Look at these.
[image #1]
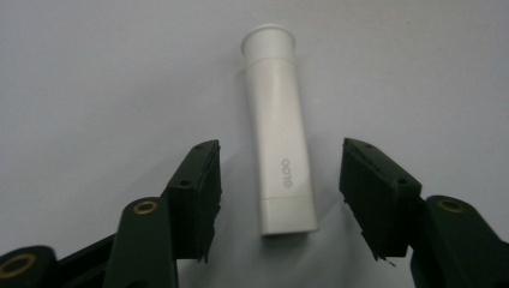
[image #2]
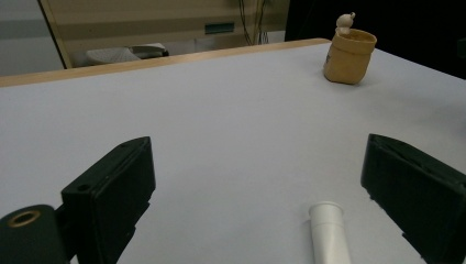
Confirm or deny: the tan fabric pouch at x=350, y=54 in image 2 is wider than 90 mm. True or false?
false

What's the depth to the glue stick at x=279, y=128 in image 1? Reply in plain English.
The glue stick at x=279, y=128 in image 1 sits 102 mm from the camera.

